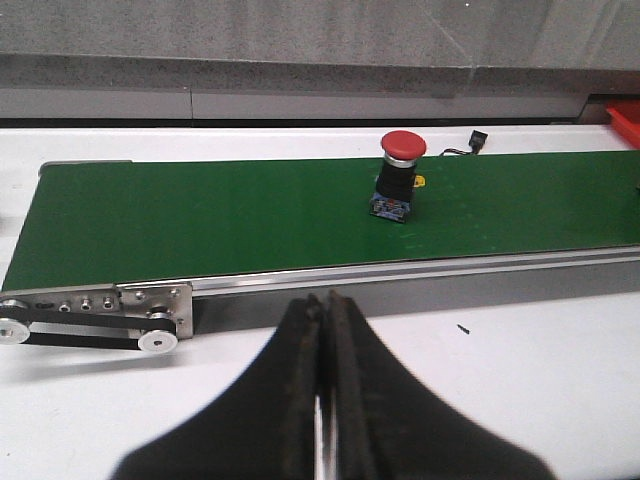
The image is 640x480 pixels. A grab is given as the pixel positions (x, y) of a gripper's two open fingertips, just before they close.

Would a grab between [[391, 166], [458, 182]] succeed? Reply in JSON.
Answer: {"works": false, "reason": "finger_hits_object"}

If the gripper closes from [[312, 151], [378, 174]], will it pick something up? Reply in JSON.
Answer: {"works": false, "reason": "finger_hits_object"}

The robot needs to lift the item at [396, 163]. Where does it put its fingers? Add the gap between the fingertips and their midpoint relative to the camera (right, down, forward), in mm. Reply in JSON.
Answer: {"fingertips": [[364, 163], [430, 179]], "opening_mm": 60, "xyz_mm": [68, -41, 433]}

